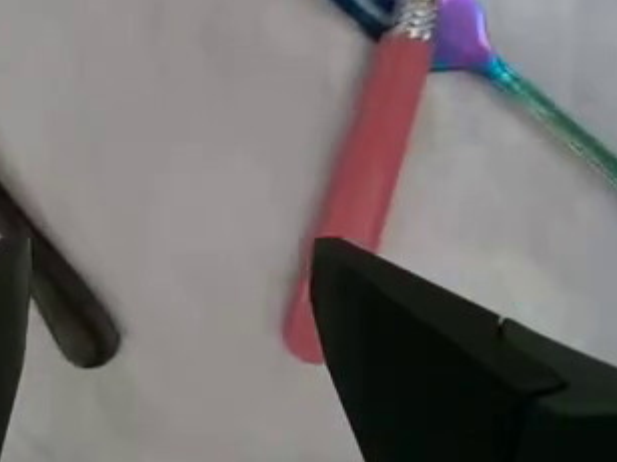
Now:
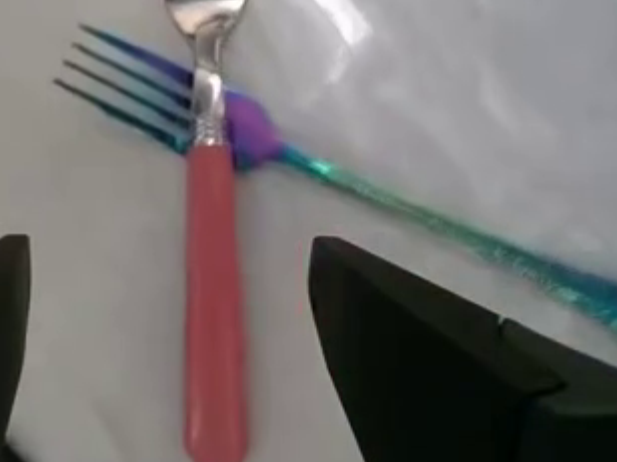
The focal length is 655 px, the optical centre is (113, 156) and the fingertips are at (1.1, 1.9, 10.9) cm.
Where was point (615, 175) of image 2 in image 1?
out of view
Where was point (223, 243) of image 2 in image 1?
[390, 147]
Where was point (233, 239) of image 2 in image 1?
[400, 143]
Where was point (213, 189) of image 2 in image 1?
[398, 87]
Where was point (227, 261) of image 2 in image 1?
[388, 166]
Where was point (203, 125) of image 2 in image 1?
[411, 11]
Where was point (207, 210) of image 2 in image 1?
[382, 110]
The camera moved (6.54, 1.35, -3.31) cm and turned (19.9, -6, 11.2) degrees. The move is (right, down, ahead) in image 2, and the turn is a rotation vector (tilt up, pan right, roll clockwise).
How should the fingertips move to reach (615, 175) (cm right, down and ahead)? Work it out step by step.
Same point in image 1: out of view, so can't triangulate
Estimated depth ≈ 18.5 cm
Right of the camera ≈ 14.4 cm
Down from the camera ≈ 0.5 cm
Offset = (right, down, depth) - fingertips = (14.4, 0.5, 18.5) - (1.1, 1.9, 10.9) = (13.3, -1.4, 7.6) cm
Is that point where the fingertips would close? no
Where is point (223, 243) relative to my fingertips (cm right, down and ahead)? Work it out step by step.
Same point in image 1: (390, 147)
Lens distortion: small
Corrected for the turn = (390, 147) rotated by (-19.9, 6, -11.2) degrees = (505, 319)
Disparity in x = 505 - 223 = 282 px
Pixels from centre = 505 - 113 = 392 px
Depth = (focal length · move right - pixels from centre · move ahead) / disparity = (655 · 6.54 - 392 · (-3.31)) / 282 = (4283.7 - (-1297.52)) / 282 = 5581.22 / 282 = 19.8 cm
Right of the camera = (x - centre x) · depth / focal length = (223 - 113) · 19.8 / 655 = 3.3 cm
Down from the camera = (y - centre y) · depth / focal length = (243 - 156) · 19.8 / 655 = 2.6 cm
Offset = (right, down, depth) - fingertips = (3.3, 2.6, 19.8) - (1.1, 1.9, 10.9) = (2.2, 0.7, 8.9) cm
Is that point where the fingertips would close? no
